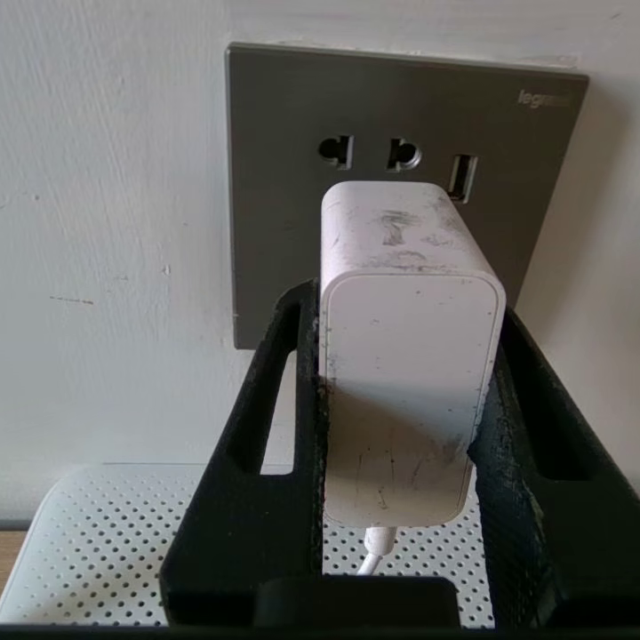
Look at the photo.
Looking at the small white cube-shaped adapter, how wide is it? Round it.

1 inch

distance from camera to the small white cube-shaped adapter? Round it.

3 inches

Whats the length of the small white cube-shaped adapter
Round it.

3 inches

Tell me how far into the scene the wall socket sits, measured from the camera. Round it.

6 inches

